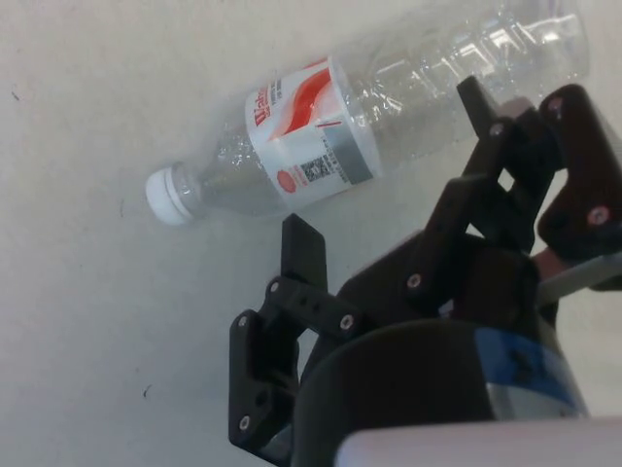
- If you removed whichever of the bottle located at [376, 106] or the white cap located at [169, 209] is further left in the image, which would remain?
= the bottle
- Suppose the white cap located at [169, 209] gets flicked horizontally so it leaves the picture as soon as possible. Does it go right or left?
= left
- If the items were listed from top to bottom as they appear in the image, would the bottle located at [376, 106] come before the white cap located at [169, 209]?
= yes
